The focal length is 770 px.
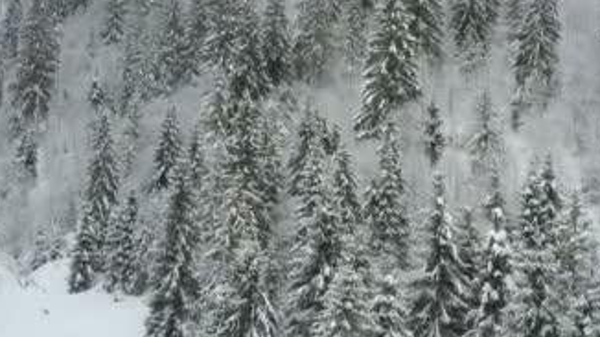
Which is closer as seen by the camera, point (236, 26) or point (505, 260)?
point (505, 260)

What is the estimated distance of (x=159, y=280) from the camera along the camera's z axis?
45461mm

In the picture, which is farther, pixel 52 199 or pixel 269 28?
pixel 52 199

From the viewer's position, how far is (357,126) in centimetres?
5641

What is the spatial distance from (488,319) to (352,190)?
1416 centimetres

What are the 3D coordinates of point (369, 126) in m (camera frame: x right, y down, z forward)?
(4.99, -3.06, 55.53)

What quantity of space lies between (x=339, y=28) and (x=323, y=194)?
112 ft

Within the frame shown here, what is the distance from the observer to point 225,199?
40.5 metres

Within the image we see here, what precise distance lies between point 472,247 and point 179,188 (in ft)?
62.9

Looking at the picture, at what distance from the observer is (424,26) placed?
59252mm

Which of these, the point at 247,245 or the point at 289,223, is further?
the point at 289,223

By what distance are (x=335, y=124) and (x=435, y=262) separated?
25.2 meters

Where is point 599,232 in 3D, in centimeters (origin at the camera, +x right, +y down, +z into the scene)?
(1864, 409, 4647)

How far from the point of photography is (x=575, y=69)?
59.7 metres

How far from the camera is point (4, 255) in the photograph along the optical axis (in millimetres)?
78931

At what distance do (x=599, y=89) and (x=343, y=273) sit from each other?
38202mm

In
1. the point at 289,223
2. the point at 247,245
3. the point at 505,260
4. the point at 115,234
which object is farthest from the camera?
the point at 115,234

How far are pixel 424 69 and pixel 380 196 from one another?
2419 cm

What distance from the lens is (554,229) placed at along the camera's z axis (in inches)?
1138

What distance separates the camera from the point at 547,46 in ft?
182

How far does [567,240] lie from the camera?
28.0m

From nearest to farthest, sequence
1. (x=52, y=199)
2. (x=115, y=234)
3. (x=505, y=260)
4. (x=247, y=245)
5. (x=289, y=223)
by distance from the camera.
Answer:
(x=505, y=260) < (x=247, y=245) < (x=289, y=223) < (x=115, y=234) < (x=52, y=199)

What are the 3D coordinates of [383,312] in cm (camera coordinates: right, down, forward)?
(300, 511, 2758)
